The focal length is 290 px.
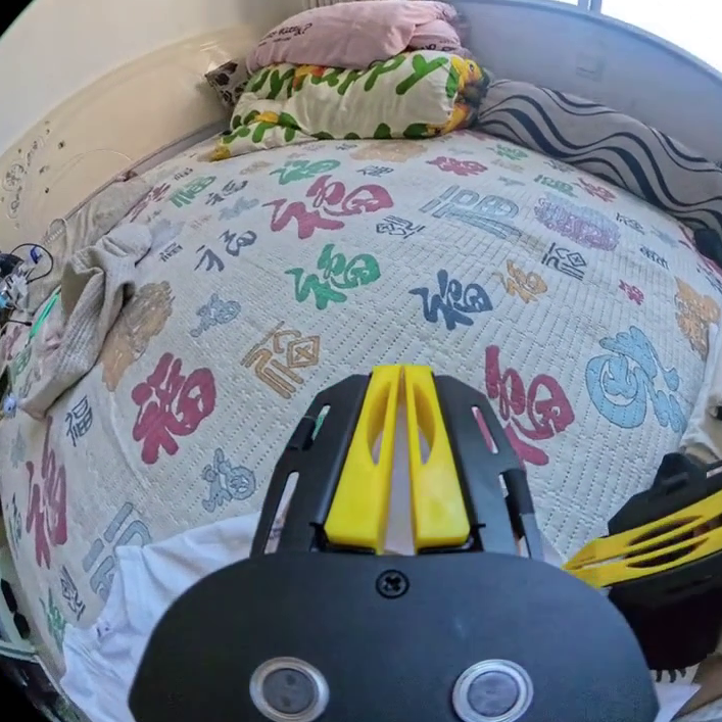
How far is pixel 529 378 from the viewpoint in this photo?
28.1 centimetres

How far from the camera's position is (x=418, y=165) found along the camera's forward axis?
60.1 centimetres

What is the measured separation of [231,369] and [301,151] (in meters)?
0.788

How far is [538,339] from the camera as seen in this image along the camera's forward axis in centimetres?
30.5

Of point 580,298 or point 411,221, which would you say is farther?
point 411,221

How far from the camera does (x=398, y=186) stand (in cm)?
53.5

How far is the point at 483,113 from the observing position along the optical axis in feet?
2.435

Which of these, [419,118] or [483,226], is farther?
[419,118]

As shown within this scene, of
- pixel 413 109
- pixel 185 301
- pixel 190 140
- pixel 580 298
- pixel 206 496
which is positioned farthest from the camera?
pixel 190 140

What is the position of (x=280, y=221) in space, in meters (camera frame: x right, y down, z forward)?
(-0.161, -0.265, 0.505)

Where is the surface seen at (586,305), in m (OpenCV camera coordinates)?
(0.321, -0.080, 0.323)

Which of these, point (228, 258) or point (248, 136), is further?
point (248, 136)

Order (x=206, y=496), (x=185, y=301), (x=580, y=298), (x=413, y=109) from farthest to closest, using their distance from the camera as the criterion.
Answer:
(x=413, y=109) > (x=185, y=301) > (x=580, y=298) > (x=206, y=496)

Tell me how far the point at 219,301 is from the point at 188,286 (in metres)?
0.102

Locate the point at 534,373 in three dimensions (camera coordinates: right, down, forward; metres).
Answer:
(0.194, 0.014, 0.283)

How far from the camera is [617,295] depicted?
0.325 m

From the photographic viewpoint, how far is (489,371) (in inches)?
11.50

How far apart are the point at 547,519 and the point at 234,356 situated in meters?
0.390

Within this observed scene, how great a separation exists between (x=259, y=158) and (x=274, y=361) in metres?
0.835

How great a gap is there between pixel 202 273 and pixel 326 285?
250 mm

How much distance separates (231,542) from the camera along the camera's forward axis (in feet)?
0.762

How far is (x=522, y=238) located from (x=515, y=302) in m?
0.165

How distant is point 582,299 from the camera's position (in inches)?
12.96
